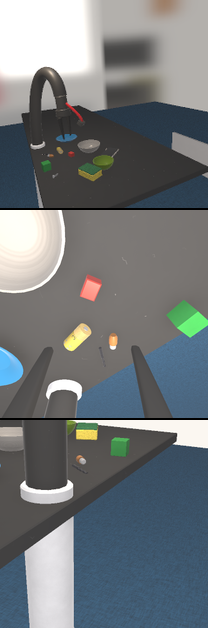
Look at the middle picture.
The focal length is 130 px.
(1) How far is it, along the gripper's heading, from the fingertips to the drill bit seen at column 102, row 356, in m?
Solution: Roughly 0.092 metres ahead of the tips.
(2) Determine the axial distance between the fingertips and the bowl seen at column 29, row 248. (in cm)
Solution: Approx. 11.2 centimetres.
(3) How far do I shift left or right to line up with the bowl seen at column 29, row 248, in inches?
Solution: Probably 3.2 inches to the left.
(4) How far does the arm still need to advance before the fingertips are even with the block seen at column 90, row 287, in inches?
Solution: Something like 3.7 inches.
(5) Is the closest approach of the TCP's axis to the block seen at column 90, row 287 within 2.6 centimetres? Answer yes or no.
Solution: yes
